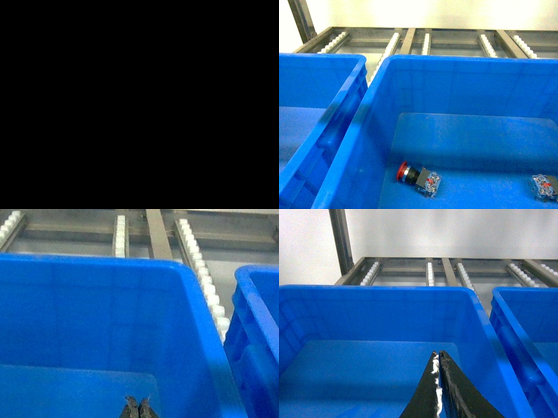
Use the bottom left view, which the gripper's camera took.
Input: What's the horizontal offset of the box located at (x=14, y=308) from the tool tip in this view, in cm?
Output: 11.9 centimetres left
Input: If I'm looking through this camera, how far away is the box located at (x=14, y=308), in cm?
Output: Roughly 39.8 centimetres
